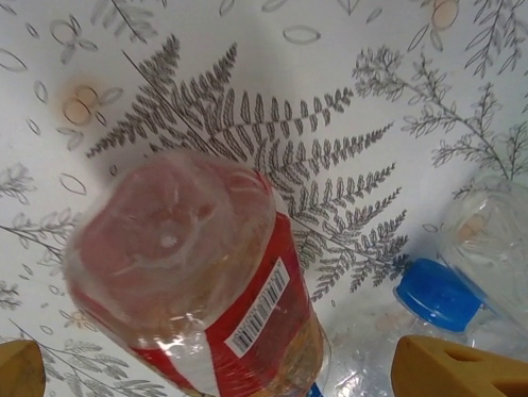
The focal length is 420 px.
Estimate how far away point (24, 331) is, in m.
0.181
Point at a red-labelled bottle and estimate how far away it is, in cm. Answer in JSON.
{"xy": [204, 287], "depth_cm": 9.6}
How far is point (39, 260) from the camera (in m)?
0.162
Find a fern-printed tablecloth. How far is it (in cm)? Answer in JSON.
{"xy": [2, 106], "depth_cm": 13.0}
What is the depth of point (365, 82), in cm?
14.7
